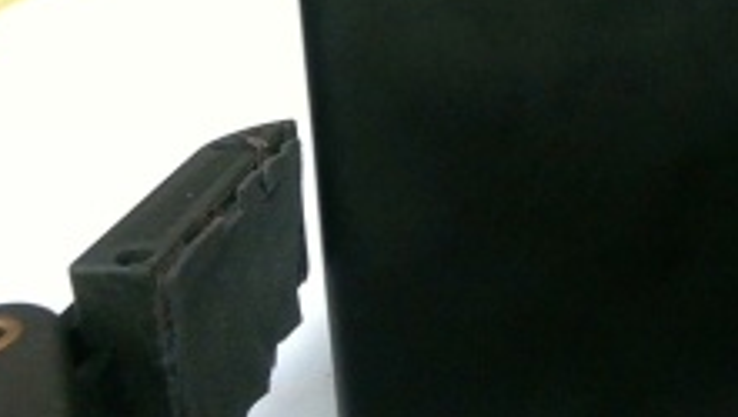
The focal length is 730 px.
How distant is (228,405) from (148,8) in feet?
1.049

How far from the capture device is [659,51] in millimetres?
84

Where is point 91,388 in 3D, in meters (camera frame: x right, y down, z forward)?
(-0.024, 0.016, 0.072)

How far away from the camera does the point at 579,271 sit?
3.85 inches

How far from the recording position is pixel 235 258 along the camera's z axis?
8.6cm

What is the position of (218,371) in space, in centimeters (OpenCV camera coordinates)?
(-1.6, 1.7, 8.4)

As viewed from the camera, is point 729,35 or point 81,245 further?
point 81,245

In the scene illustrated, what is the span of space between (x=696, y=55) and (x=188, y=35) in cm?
30.2

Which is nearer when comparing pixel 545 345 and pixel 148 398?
pixel 148 398

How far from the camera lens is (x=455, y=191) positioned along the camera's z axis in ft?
0.312

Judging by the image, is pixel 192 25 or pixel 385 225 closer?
pixel 385 225

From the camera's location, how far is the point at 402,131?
93 mm

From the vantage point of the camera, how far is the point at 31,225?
30.0 centimetres

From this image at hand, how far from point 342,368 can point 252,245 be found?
0.095 feet

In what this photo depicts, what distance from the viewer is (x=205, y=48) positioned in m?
0.344

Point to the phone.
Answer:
(582, 161)

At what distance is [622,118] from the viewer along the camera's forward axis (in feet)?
0.291
